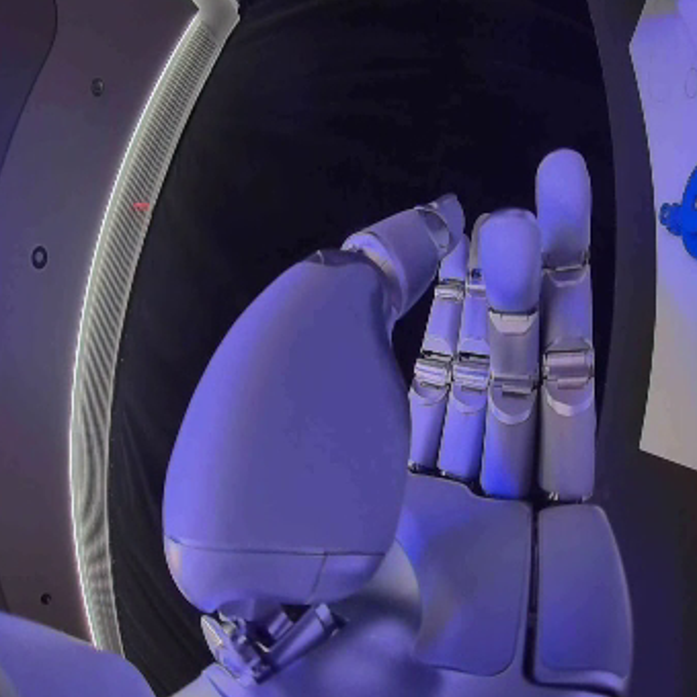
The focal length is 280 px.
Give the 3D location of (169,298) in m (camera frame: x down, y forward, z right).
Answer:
(-0.137, 0.959, -0.695)

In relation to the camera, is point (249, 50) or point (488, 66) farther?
point (249, 50)

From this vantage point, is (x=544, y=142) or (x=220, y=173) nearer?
(x=544, y=142)

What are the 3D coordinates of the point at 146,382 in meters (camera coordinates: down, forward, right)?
(0.128, 0.995, -0.829)

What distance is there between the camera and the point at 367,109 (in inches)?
26.94

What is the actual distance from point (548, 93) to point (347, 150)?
580 mm

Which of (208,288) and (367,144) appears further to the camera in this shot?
(208,288)

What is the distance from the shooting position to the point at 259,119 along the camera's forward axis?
0.850m

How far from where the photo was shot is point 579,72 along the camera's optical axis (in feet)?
1.437

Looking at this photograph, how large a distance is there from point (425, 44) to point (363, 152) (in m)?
0.373

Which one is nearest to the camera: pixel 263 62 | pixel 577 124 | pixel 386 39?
pixel 577 124

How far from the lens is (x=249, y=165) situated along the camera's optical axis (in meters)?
0.845

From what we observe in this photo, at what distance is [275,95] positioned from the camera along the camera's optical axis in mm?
832

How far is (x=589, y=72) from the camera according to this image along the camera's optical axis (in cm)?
42.4

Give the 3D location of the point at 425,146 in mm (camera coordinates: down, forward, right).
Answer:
(-411, 615, 189)

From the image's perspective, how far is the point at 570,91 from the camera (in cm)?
45.3

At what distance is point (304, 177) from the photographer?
75.1 cm

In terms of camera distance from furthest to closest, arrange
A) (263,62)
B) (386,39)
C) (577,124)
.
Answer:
(263,62)
(386,39)
(577,124)

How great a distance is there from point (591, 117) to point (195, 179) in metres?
1.354

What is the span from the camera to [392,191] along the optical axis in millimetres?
645

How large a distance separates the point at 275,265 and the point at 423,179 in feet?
1.450

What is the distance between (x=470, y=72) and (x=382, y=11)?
0.429 m

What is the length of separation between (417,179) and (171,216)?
100.3cm
